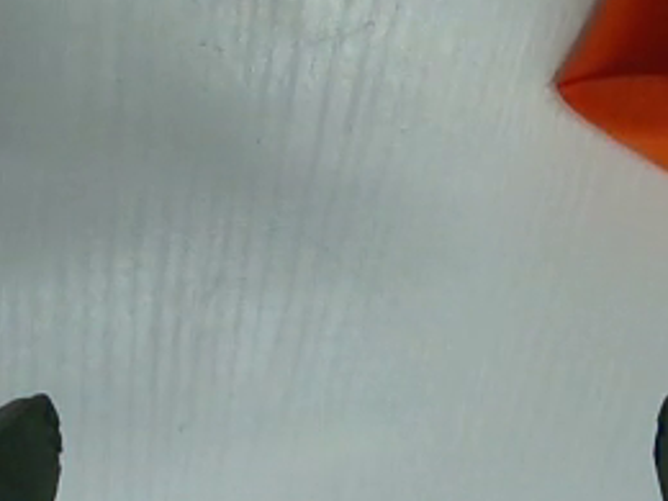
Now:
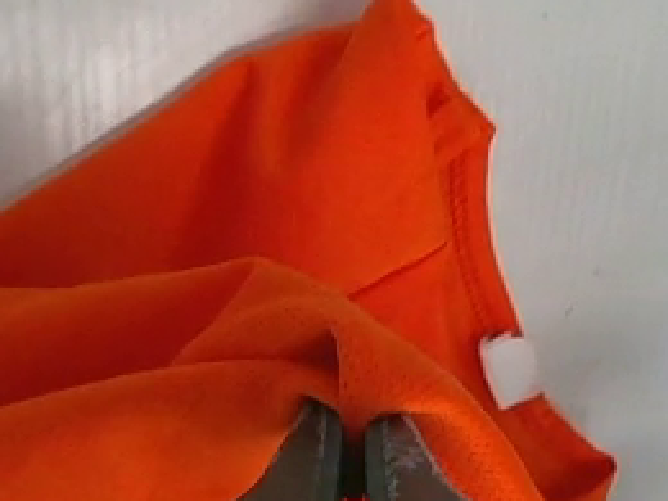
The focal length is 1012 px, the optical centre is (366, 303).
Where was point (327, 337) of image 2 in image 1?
moved
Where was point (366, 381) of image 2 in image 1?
moved
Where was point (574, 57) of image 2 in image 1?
out of view
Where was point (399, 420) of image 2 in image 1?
on the gripper
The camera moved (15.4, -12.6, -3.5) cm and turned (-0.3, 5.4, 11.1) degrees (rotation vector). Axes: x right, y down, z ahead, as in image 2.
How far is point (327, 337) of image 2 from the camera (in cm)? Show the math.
In image 1: it moved, so can't triangulate
Depth ≈ 15.0 cm
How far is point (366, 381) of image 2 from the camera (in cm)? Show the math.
In image 1: it moved, so can't triangulate
Depth ≈ 13.9 cm
